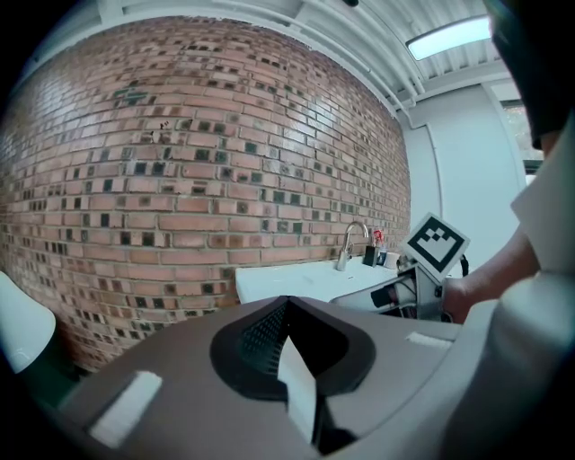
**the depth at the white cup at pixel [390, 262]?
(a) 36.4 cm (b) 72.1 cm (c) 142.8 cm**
b

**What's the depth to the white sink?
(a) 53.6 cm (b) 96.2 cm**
a

